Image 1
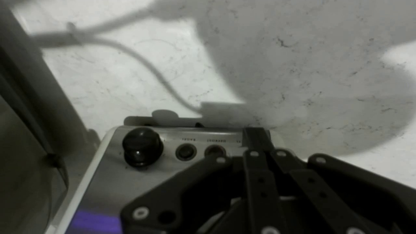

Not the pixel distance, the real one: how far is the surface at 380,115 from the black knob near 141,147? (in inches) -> 7.7 inches.
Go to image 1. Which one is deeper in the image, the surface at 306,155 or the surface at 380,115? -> The surface at 306,155.
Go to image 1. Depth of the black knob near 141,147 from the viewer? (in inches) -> 6.7 inches.
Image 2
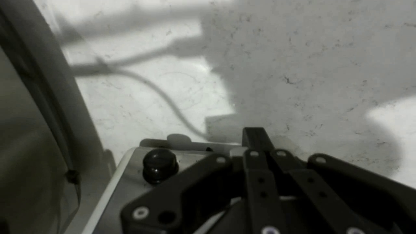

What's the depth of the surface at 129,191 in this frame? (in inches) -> 7.4 inches.
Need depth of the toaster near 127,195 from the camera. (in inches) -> 7.3 inches.
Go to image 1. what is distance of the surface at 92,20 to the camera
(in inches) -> 6.5 inches.
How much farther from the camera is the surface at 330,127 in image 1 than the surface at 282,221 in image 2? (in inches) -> 5.7 inches.
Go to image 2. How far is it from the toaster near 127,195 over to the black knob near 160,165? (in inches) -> 1.3 inches.
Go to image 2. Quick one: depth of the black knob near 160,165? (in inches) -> 7.4 inches.
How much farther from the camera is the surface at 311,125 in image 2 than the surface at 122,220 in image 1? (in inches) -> 5.2 inches.
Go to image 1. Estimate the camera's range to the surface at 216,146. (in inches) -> 7.5 inches.
